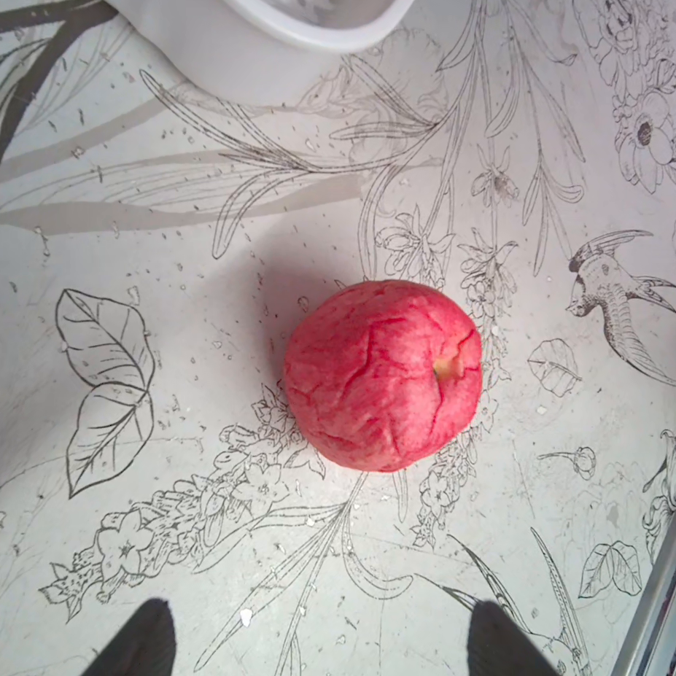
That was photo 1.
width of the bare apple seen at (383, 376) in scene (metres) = 0.07
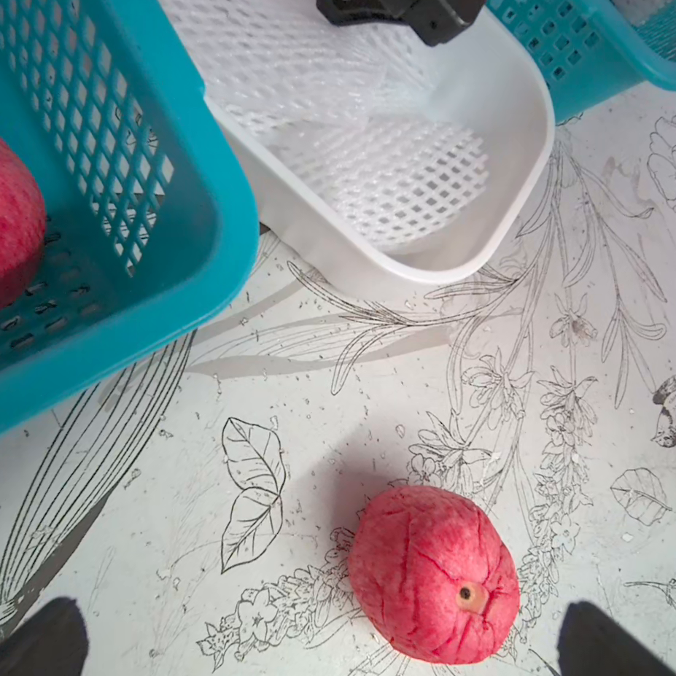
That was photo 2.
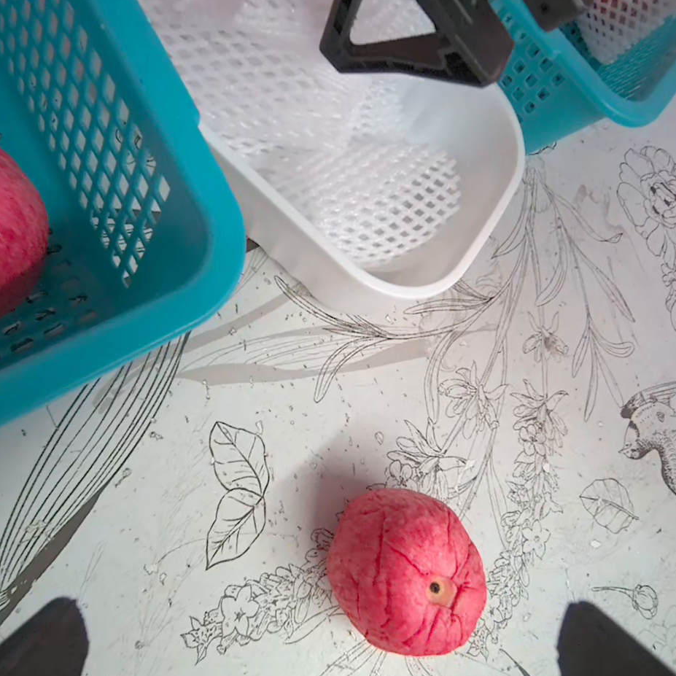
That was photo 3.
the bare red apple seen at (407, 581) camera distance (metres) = 0.20
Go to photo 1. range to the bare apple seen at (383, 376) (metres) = 0.16
